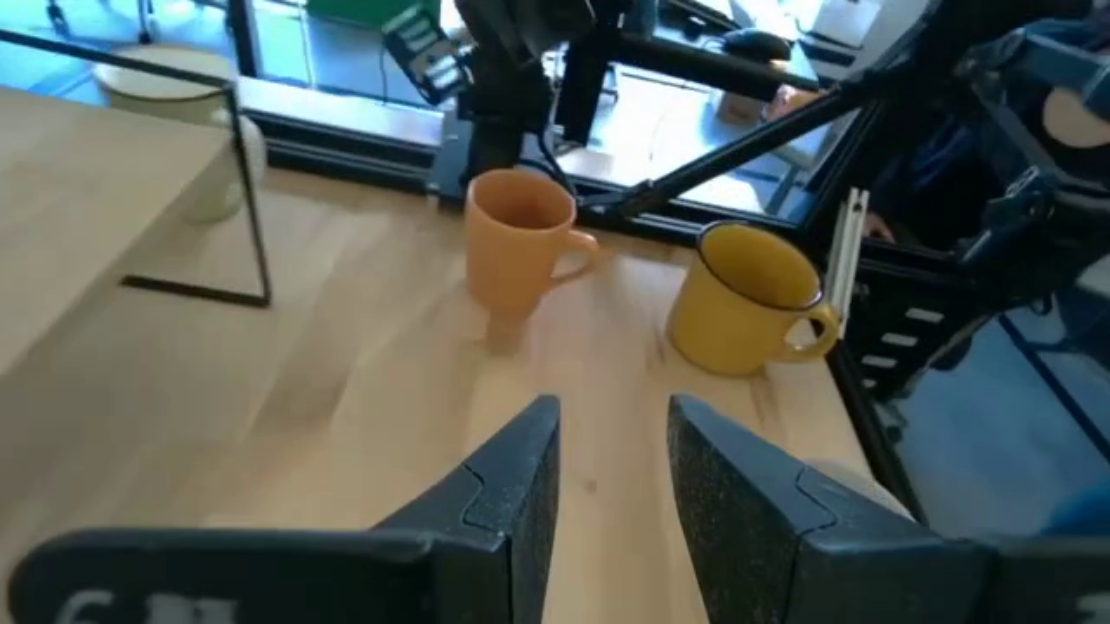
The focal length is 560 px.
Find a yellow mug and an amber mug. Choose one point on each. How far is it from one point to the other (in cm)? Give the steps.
Yellow mug: pixel (715, 318), depth ≈ 46.9 cm
Amber mug: pixel (522, 210), depth ≈ 49.2 cm
Gap in the image plane ≈ 18.7 cm
Depth gap = 49.2 - 46.9 = 2.3 cm
Total distance = sqrt(gap in the image plane^2 + depth gap^2) = sqrt(18.7^2 + 2.3^2) = 18.8 cm
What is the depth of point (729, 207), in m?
0.699
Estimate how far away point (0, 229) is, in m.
0.256
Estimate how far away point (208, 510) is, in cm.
33.1
